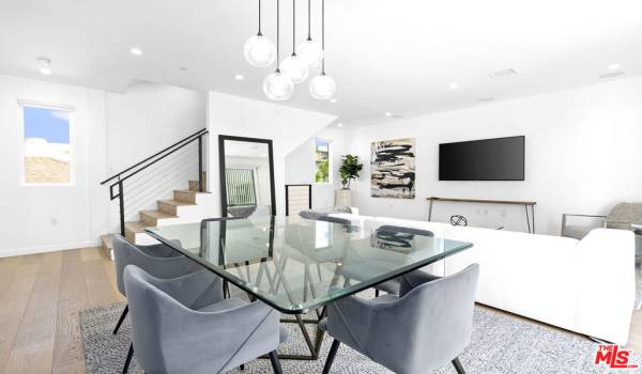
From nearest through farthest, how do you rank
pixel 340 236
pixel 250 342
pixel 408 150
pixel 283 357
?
pixel 250 342, pixel 283 357, pixel 340 236, pixel 408 150

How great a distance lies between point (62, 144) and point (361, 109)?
506cm

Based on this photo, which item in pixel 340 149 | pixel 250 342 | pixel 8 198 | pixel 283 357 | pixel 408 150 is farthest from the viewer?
pixel 340 149

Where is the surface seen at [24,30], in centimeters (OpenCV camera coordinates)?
(-283, -149, 291)

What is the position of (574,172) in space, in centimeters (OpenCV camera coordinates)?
(409, -23, 494)

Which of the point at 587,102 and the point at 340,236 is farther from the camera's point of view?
the point at 587,102

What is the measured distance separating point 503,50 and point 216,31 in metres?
3.09

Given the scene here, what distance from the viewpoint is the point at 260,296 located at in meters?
1.05

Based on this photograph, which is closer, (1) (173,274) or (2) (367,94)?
(1) (173,274)

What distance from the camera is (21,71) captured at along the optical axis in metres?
4.00

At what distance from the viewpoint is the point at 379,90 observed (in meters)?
4.89

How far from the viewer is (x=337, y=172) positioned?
27.8ft

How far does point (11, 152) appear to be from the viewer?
13.8 feet

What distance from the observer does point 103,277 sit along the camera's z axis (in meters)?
3.37

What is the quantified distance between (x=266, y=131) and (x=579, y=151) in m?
5.20

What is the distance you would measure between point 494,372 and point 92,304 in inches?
123

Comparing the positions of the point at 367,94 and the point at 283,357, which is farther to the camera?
the point at 367,94

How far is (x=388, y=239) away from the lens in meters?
2.17

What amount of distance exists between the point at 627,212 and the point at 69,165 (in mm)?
8118

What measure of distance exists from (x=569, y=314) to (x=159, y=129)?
5.96 meters

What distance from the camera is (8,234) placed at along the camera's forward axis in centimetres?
420

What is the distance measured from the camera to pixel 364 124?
7848 millimetres

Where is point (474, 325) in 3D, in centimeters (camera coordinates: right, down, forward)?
(114, 103, 227)
